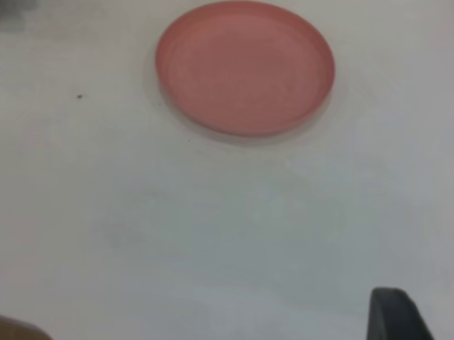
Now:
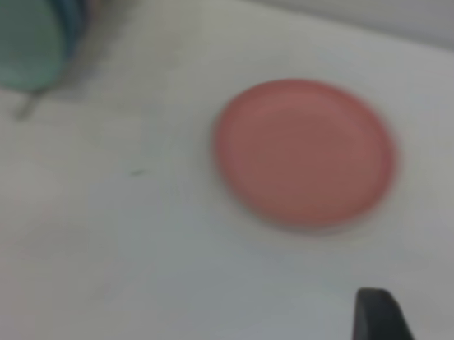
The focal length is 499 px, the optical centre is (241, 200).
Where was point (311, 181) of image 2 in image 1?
[250, 98]
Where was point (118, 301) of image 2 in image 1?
[69, 213]
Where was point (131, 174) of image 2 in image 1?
[71, 98]
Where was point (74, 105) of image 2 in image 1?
[7, 36]
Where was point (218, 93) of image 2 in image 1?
[154, 22]
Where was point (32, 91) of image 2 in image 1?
out of view
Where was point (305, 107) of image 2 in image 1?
[241, 33]
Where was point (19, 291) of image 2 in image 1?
out of view
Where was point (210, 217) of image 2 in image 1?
[154, 134]
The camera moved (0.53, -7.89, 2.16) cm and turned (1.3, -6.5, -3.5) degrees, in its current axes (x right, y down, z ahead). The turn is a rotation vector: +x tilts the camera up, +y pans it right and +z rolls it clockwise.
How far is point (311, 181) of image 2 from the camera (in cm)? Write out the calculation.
In image 1: (250, 98)
Lens distortion: small
Corrected for the turn = (250, 98) rotated by (-1.3, 6.5, 3.5) degrees = (313, 111)
Disparity in y = 111 − 181 = -70 px
Pixels from centre = 111 − 200 = -89 px
Depth = (focal length × move down − pixels from centre × move ahead) / disparity = (499 × (-7.89) − (-89) × 2.16) / (-70) = (-3937.11 − (-192.24)) / (-70) = -3744.87 / (-70) = 53.5 cm
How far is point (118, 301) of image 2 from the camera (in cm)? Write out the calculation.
In image 1: (69, 213)
Lens distortion: small
Corrected for the turn = (69, 213) rotated by (-1.3, 6.5, 3.5) degrees = (129, 215)
Disparity in y = 215 − 301 = -86 px
Pixels from centre = 215 − 200 = 15 px
Depth = (focal length × move down − pixels from centre × move ahead) / disparity = (499 × (-7.89) − 15 × 2.16) / (-86) = (-3937.11 − 32.4) / (-86) = -3969.51 / (-86) = 46.2 cm
